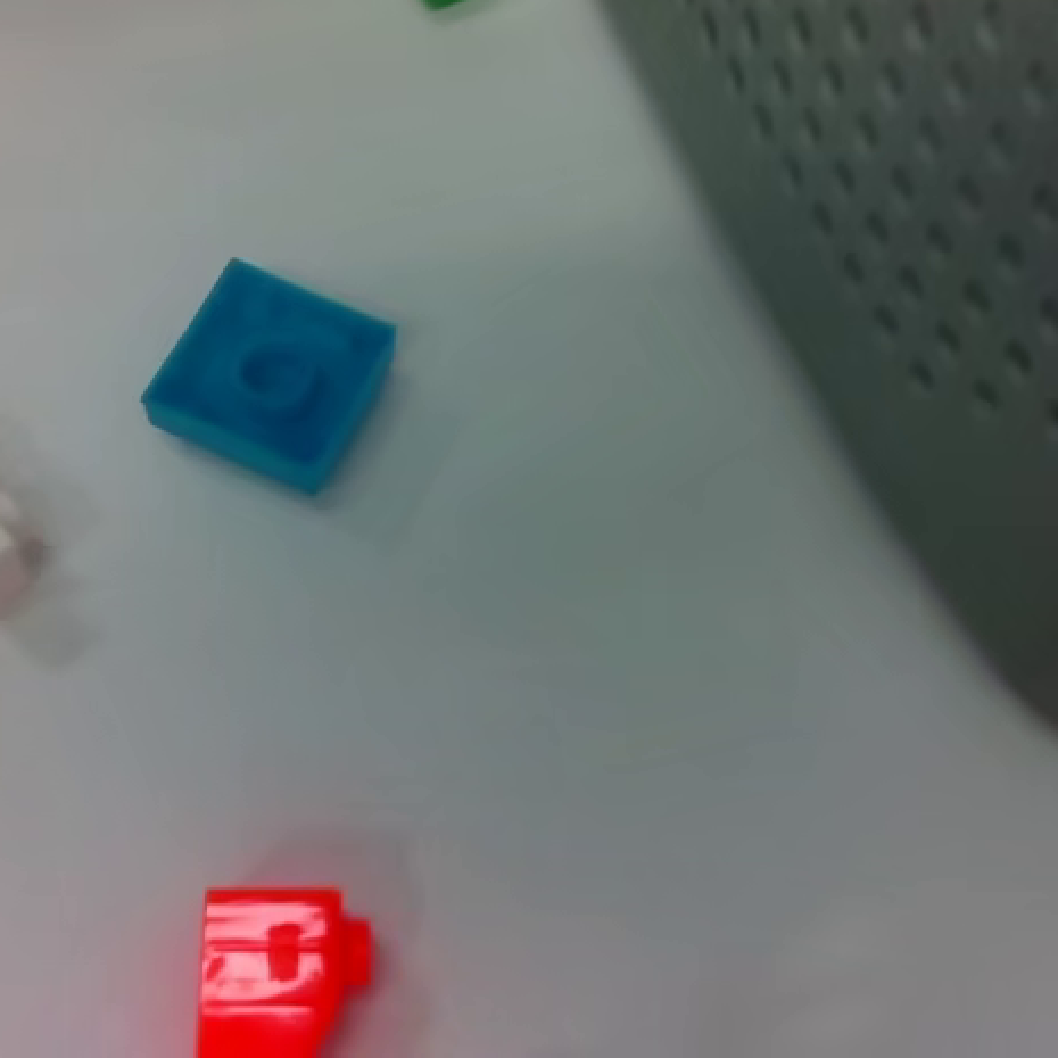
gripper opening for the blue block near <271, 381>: 1.3 in.
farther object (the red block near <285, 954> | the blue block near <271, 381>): The blue block.
